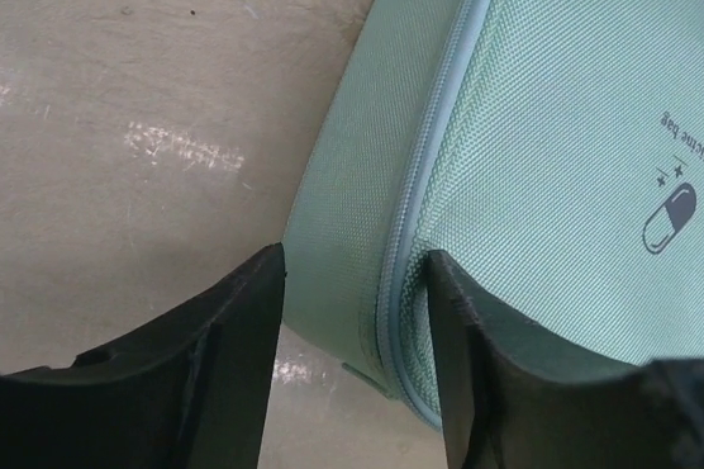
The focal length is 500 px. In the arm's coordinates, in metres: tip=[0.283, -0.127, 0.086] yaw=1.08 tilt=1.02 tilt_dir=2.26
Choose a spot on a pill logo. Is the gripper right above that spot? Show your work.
Pill logo: at (678, 209)
Spot straight below the gripper: (348, 257)
Gap right in the image ≈ 0.150 m
Gap up in the image ≈ 0.014 m
Image right, in the arm's axes = (cos(yaw), sin(yaw)) = (cos(1.08), sin(1.08)) = (0.471, 0.882)
Image up, in the arm's axes = (-sin(yaw), cos(yaw)) = (-0.882, 0.471)
Move = gap right * image right + gap up * image up = 0.150 * (0.471, 0.882) + 0.014 * (-0.882, 0.471) = (0.058, 0.139) m
New position = tip + move = (0.283, -0.127) + (0.058, 0.139) = (0.341, 0.012) m
Length of the move = sqrt(0.058^2 + 0.139^2) = 0.151 m
Lined up (within 0.02 m)? 0.151 >= 0.02, so no
